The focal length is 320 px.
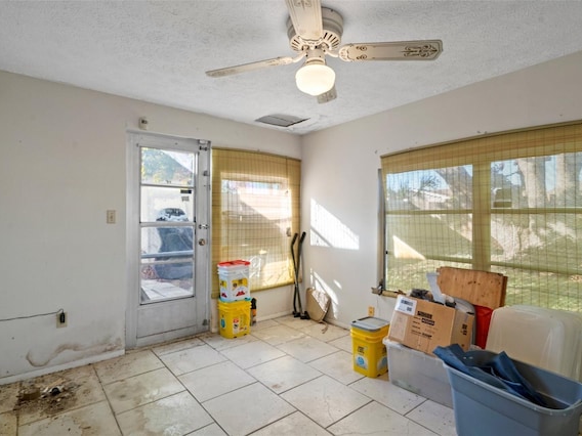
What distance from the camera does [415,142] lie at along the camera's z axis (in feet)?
10.7

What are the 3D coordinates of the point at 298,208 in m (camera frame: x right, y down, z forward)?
(0.11, -0.14, 4.64)

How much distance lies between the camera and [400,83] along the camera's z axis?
2.81m

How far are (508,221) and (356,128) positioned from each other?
6.34ft

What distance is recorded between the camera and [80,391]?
8.36ft

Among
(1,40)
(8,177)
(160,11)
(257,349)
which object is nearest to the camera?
(160,11)

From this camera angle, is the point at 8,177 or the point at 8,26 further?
the point at 8,177

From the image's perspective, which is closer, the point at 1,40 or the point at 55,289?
the point at 1,40

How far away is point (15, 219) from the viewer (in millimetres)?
2712

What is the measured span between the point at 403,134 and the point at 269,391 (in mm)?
2731

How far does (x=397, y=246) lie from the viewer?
134 inches

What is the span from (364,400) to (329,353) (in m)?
0.84

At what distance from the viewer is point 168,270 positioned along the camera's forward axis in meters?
3.59

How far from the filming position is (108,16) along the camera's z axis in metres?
1.90

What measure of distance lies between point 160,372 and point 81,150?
2131mm

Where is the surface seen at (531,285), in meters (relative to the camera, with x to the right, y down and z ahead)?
(1.85, 0.52, 2.48)

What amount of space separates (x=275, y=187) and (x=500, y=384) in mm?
3212

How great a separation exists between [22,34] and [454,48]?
2875mm

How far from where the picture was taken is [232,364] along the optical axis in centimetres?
300

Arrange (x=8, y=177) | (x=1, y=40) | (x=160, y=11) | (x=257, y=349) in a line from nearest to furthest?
(x=160, y=11)
(x=1, y=40)
(x=8, y=177)
(x=257, y=349)

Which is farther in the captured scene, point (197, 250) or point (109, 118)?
point (197, 250)

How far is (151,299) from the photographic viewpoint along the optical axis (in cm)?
349

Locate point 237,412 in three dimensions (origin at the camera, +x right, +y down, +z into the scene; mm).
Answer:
(-376, 1367, 2271)
